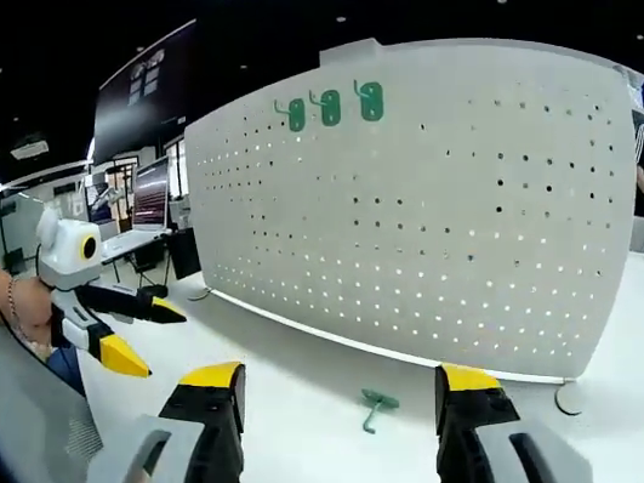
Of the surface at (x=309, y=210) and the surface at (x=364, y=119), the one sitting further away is the surface at (x=309, y=210).
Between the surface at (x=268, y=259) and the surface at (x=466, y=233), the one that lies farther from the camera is the surface at (x=268, y=259).
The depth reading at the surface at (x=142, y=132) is 61 centimetres.
